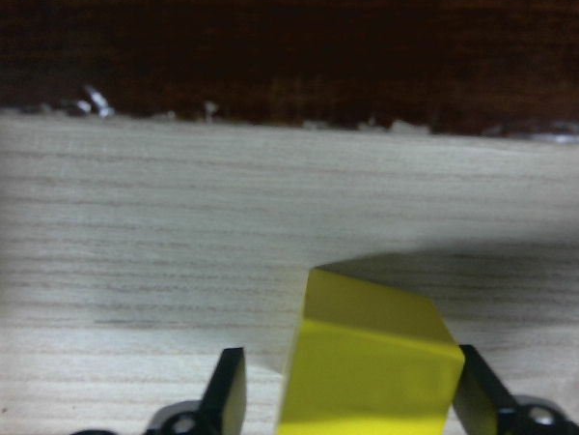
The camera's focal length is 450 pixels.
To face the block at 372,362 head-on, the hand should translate 0.5 cm right and 1.5 cm up.
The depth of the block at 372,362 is 13.0 cm.
